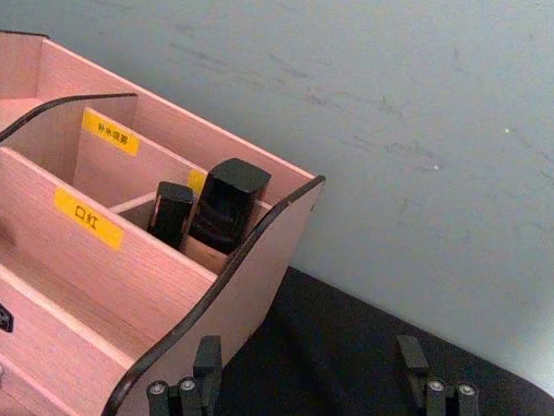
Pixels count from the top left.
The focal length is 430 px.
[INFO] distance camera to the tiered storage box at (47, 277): 26.2 centimeters
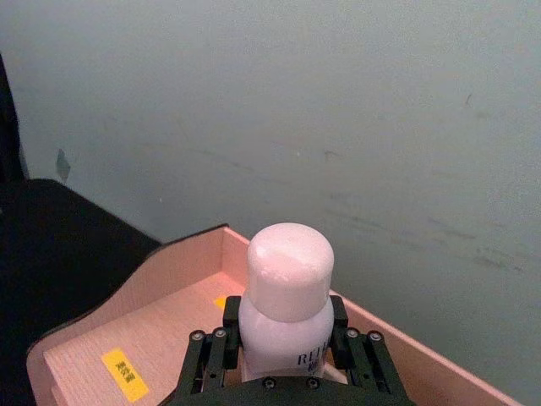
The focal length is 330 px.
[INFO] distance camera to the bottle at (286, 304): 12.2 centimeters
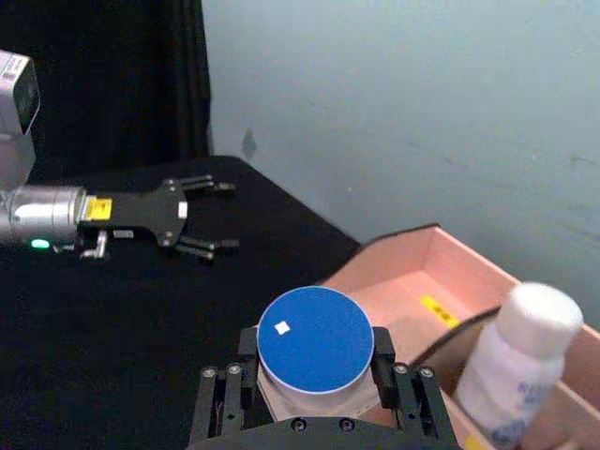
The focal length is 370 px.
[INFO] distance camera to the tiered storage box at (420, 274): 38.9 centimeters
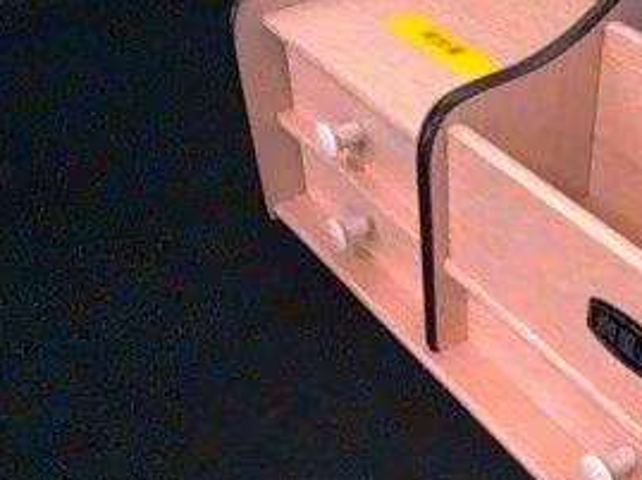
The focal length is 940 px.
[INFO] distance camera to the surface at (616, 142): 28.2 centimeters
